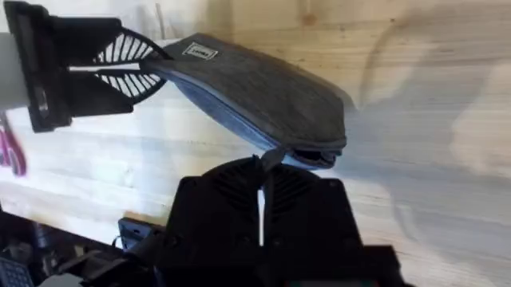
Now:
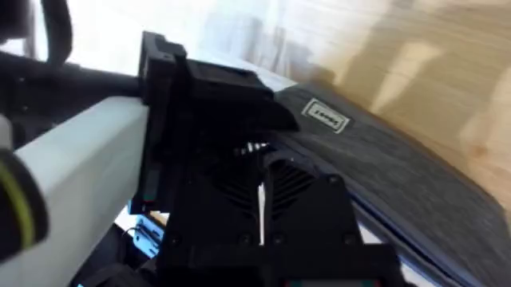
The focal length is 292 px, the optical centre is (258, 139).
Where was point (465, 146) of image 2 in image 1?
[298, 21]
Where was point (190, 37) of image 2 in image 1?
hidden
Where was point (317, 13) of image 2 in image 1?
out of view
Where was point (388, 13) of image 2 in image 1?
out of view
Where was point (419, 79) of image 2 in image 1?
out of view
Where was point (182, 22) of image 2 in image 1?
hidden
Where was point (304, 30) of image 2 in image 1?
out of view
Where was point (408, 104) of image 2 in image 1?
[252, 12]
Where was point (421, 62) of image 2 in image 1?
out of view
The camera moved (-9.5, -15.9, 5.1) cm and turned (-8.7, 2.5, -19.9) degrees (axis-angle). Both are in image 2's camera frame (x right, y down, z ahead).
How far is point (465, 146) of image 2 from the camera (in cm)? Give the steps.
In image 1: (298, 21)
Lens distortion: small
With the camera's turn undone = (298, 21) rotated by (8.7, -2.5, 19.9) degrees = (336, -12)
Shift in y = -12 - 146 = -158 px
Pixels from centre = -12 - 139 = -151 px
Depth = (focal length * move down - pixels from centre * move ahead) / shift = (292 * (-15.9) - (-151) * 5.1) / (-158) = (-4642.8 - (-770.1)) / (-158) = -3872.7 / (-158) = 24.5 cm
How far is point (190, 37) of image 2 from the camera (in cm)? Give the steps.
In image 1: hidden, so can't triangulate
Estimated depth ≈ 35.4 cm
